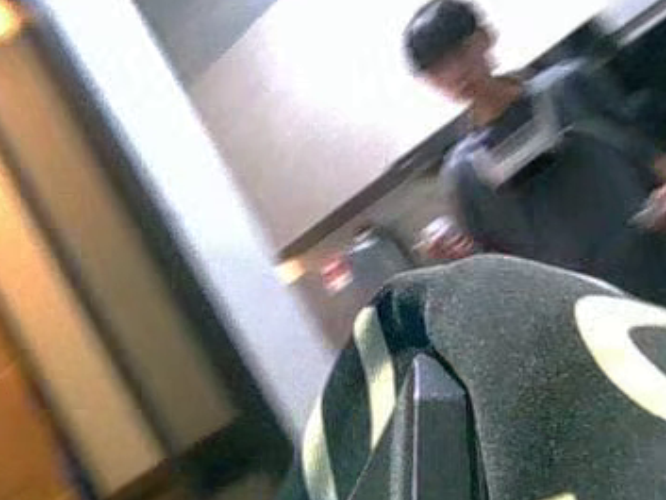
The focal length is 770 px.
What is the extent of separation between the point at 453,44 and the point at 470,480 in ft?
4.473

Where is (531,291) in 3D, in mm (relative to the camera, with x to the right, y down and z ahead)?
(27, 6, 101)

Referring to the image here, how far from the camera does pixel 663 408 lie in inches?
3.03

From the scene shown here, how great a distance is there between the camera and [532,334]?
0.092 meters

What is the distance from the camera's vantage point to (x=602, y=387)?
82mm

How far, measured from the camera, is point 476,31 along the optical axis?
1.368 metres

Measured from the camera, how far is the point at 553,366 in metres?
0.086

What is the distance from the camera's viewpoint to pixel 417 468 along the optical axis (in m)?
0.075

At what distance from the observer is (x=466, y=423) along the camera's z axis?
8.0 centimetres

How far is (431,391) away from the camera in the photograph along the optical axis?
83 mm

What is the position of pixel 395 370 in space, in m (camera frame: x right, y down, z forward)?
(0.010, 0.019, 0.120)

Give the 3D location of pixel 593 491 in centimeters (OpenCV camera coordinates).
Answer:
(2.5, 2.3, 7.1)

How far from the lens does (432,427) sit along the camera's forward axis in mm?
79
